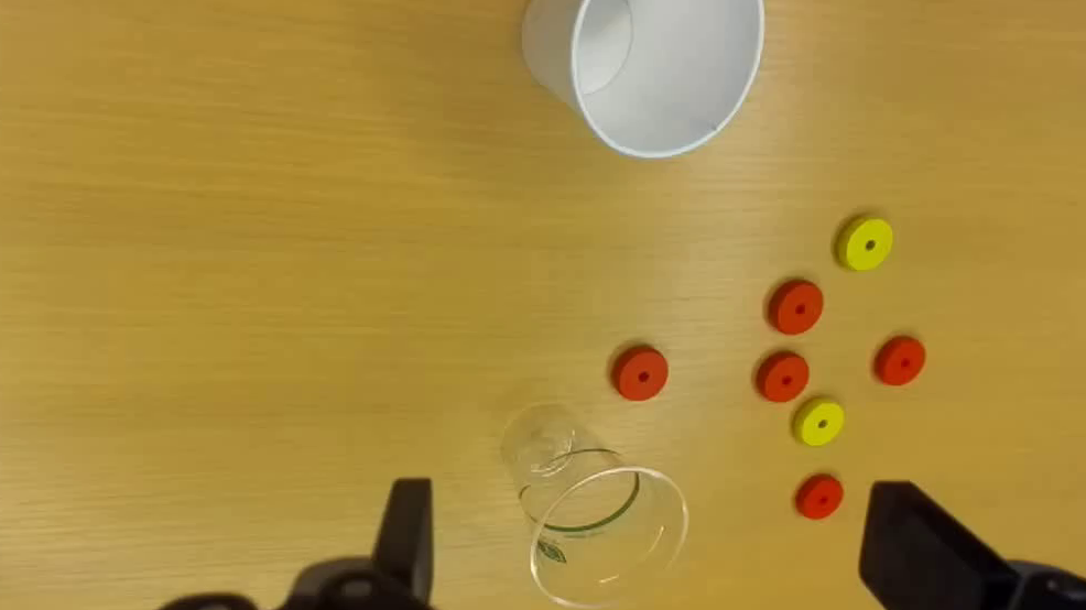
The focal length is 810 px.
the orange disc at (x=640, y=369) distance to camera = 52.1 centimeters
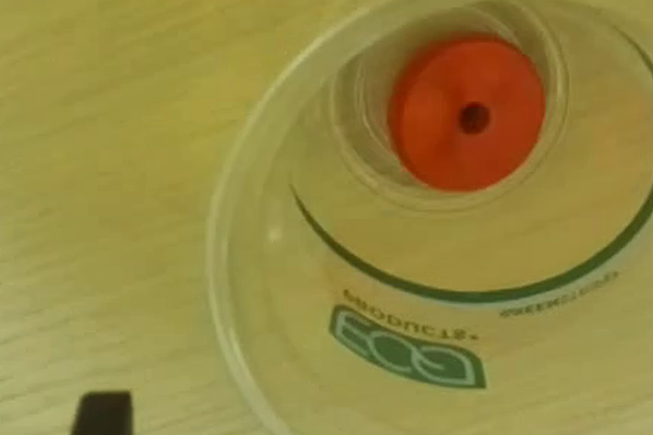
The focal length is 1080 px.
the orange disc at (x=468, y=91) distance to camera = 24.0 centimeters
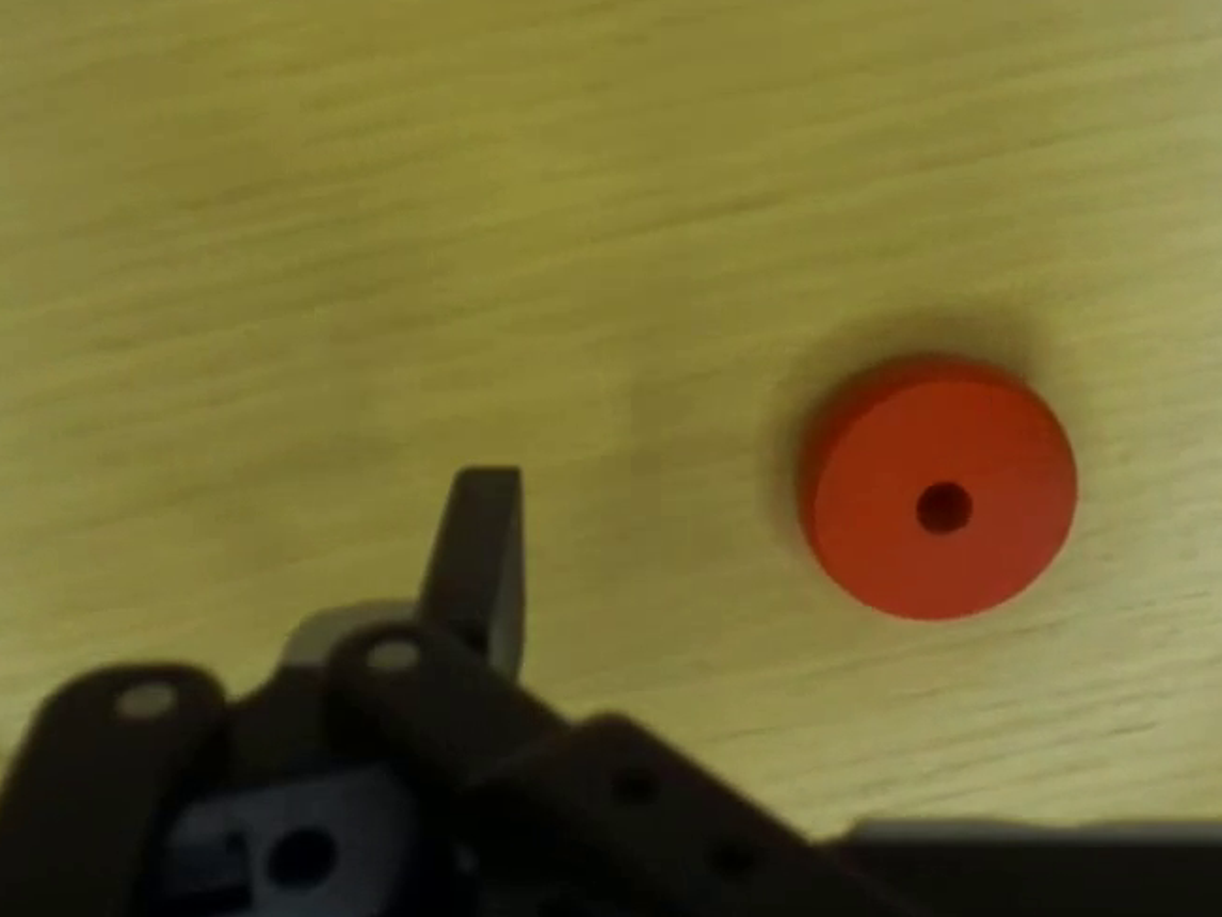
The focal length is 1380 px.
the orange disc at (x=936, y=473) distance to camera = 18.3 centimeters
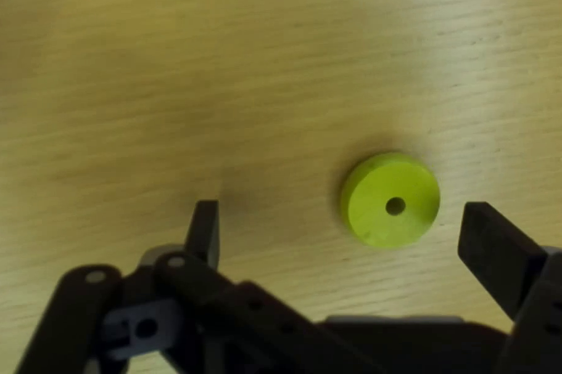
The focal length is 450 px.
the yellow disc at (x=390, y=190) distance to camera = 16.6 centimeters
